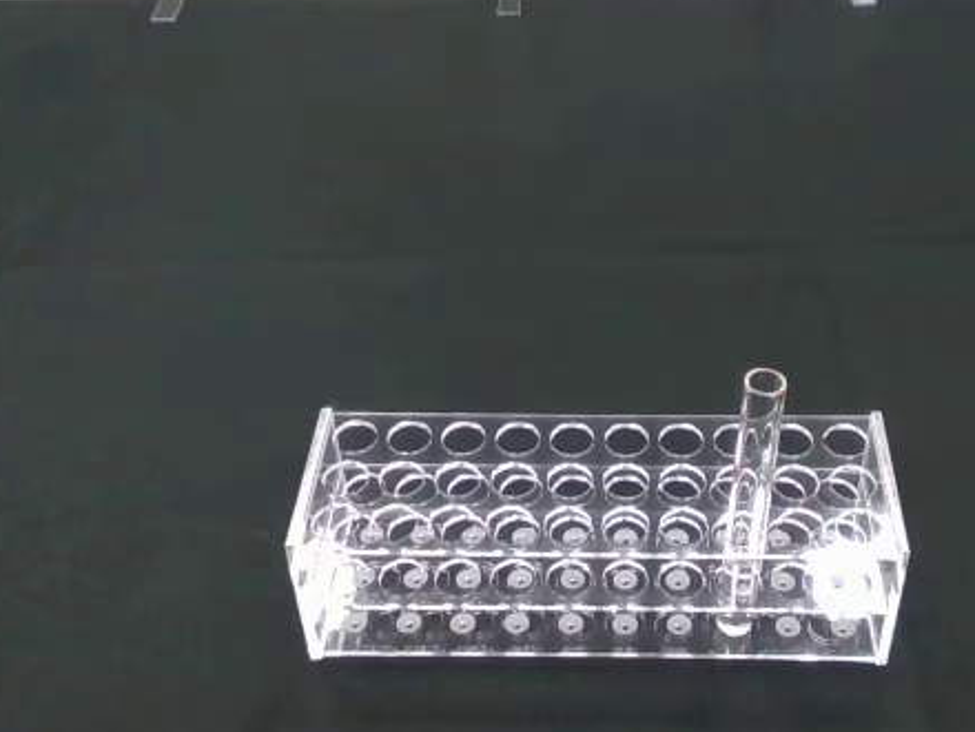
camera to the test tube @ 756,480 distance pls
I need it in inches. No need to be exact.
21
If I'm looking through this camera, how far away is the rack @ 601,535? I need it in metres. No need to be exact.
0.56
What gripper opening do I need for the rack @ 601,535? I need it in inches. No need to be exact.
4
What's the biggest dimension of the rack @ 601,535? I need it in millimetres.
245
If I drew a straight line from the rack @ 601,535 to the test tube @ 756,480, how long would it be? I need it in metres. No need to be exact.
0.07
